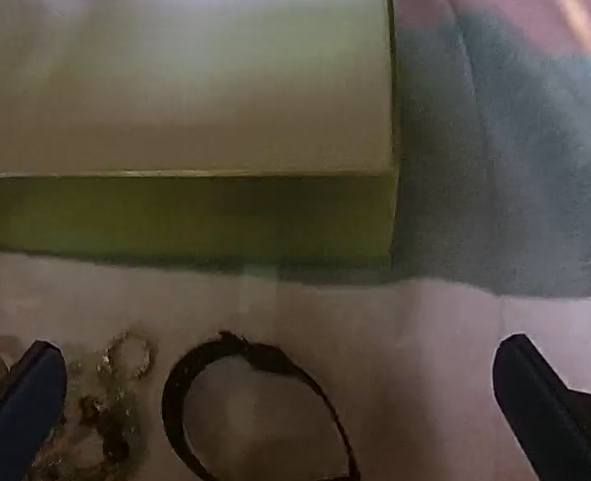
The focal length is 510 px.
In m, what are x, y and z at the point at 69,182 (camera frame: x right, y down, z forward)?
(-0.079, -0.019, 0.166)

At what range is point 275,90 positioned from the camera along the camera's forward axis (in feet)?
0.873

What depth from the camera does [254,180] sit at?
156mm

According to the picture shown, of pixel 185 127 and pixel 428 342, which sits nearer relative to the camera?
pixel 428 342

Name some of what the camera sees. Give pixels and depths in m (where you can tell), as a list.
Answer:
- black band (259, 424)
- green box (156, 204): 0.174 m

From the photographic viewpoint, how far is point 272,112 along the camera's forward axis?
25.9 centimetres

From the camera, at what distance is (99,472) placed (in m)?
0.187

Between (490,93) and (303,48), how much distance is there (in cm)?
10.8

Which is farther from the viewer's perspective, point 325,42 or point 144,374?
point 325,42

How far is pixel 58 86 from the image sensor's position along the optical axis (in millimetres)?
293

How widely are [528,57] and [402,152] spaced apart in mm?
83

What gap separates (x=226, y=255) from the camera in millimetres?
212

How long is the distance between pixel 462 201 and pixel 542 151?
1.83 inches

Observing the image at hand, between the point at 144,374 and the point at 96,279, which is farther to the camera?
the point at 96,279

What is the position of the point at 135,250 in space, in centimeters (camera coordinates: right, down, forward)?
(-6.8, 0.5, 21.2)

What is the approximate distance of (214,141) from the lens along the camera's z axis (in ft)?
0.837

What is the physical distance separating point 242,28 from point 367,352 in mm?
205

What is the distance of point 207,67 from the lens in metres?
0.281
